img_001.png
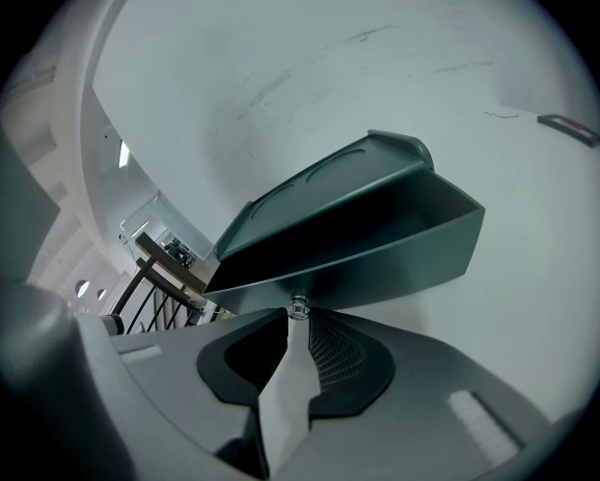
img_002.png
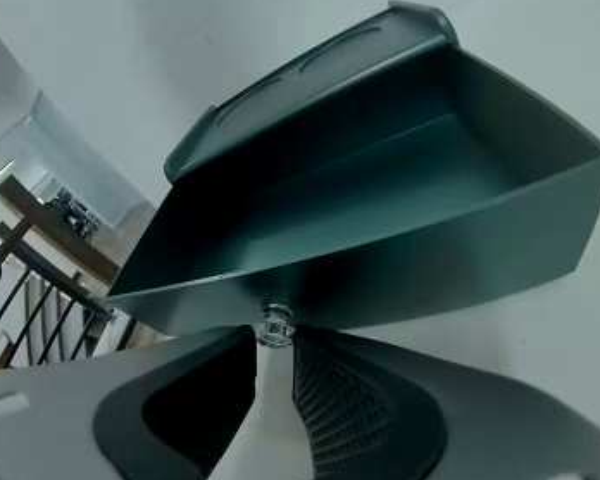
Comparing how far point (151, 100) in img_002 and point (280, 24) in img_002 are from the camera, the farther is point (151, 100) in img_002.
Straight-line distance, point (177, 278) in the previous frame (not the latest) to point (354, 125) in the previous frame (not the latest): 2.063m.
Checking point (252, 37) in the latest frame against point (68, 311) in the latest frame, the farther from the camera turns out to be point (68, 311) in the latest frame.
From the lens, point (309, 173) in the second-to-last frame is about 0.193m away.
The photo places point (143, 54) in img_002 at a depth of 0.412m.
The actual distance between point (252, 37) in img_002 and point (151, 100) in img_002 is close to 0.295m.
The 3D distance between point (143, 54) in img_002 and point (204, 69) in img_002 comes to 0.147m.
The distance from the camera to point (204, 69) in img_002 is 0.439m.
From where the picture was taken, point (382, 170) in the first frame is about 0.106m away.
